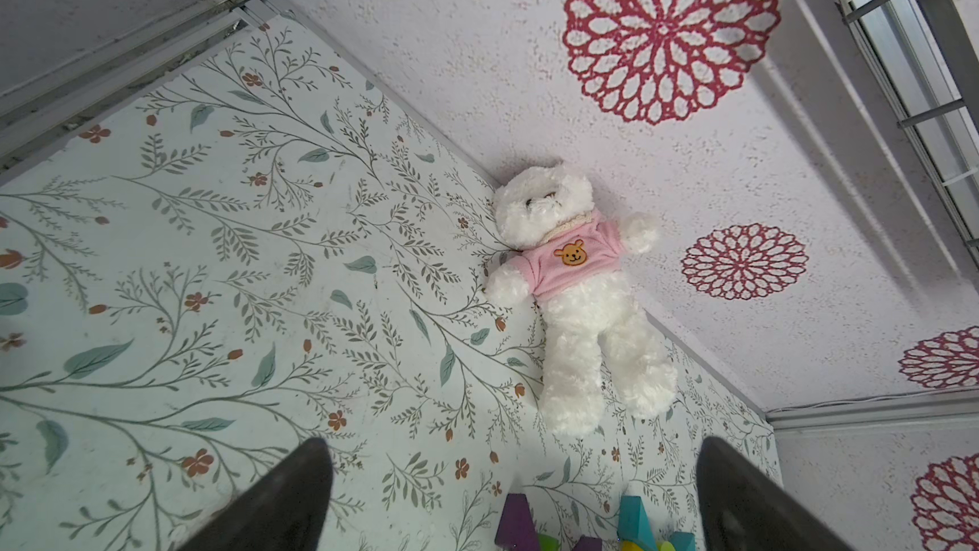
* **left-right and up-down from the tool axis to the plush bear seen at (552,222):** 38 millimetres right, 103 millimetres down.
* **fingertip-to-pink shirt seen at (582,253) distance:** 375 millimetres.
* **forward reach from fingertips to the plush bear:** 358 millimetres.
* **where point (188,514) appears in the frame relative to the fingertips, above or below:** Below.
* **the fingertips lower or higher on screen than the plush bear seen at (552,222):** Lower.
